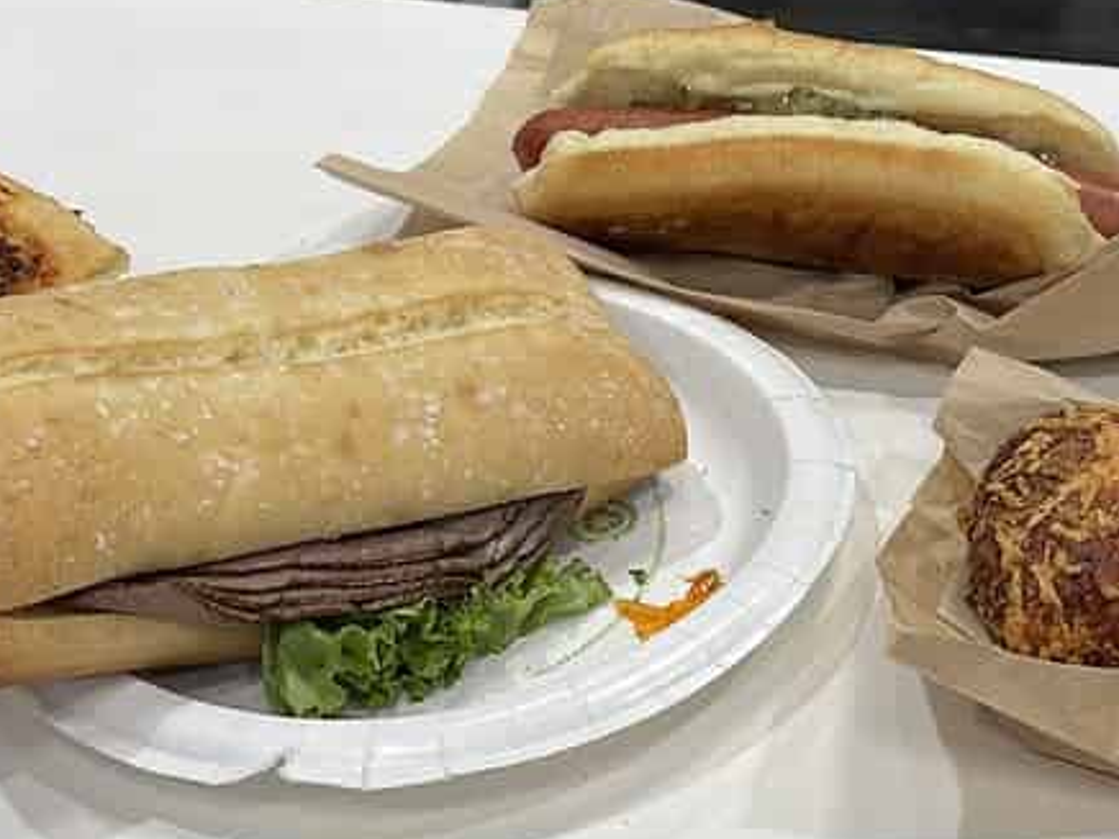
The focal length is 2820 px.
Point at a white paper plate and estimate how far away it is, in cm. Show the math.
Position in the image: (591, 660)
Edge pixels: (173, 776), (843, 450)
Apparent size = √((843 − 173)² + (776 − 450)²) = 745 px
Physical size ≈ 16.7 cm
Distance from the camera = focal length × physical size ÷ apparent size = 2820 × 16.7 ÷ 745 = 63.2 cm
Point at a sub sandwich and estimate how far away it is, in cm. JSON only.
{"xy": [239, 465], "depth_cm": 61.4}
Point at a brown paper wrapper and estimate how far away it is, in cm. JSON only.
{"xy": [1102, 306], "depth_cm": 74.0}
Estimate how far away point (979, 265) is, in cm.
76.7
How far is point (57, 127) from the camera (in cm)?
85.6
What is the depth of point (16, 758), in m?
0.62
